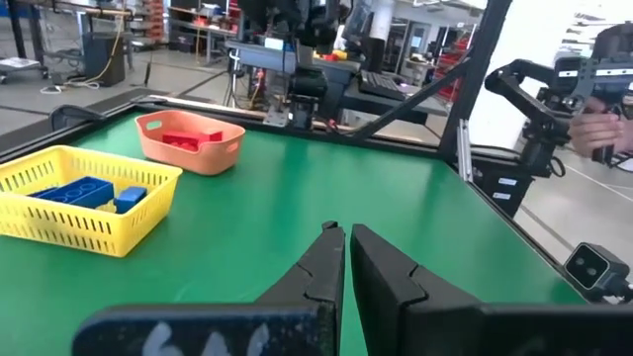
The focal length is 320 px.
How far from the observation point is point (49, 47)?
3829 mm

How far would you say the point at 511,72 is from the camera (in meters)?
0.75

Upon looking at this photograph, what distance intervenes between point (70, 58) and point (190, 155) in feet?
14.49

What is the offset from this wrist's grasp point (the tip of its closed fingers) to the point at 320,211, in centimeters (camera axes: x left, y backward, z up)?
(0.8, -36.7, -2.5)

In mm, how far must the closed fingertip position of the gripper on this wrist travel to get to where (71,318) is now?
263

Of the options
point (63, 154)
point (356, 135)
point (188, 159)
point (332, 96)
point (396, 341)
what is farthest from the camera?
point (332, 96)

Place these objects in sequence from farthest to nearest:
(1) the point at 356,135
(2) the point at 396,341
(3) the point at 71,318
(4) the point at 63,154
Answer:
(1) the point at 356,135 > (4) the point at 63,154 > (3) the point at 71,318 > (2) the point at 396,341

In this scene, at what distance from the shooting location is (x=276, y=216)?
0.44 meters

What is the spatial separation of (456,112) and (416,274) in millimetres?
796

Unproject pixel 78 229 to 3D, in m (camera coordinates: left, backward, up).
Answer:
(0.223, -0.294, -0.045)

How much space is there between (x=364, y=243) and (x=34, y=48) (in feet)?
17.01

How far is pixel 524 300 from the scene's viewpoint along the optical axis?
0.37 m

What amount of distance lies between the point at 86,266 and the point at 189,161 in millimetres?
224

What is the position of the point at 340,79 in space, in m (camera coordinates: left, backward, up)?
(-0.080, -1.195, 0.379)

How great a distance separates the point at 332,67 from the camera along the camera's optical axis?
1172 millimetres

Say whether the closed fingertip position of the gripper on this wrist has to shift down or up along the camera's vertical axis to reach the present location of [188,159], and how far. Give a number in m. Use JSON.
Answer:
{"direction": "up", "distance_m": 0.052}

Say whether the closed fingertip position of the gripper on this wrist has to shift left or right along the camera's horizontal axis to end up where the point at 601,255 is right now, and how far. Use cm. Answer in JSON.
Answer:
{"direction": "right", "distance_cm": 32.9}

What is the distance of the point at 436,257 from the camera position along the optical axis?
1.384 ft

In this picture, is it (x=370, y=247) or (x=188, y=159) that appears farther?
(x=188, y=159)

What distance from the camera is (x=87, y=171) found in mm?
384

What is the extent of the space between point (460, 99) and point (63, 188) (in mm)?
770

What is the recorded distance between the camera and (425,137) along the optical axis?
939mm

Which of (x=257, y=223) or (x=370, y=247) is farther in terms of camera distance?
(x=257, y=223)

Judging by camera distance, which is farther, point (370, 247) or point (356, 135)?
point (356, 135)

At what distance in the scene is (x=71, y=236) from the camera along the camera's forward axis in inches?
11.86

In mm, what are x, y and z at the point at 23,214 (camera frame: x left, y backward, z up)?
(269, -289, -30)

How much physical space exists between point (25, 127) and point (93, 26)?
7.252ft
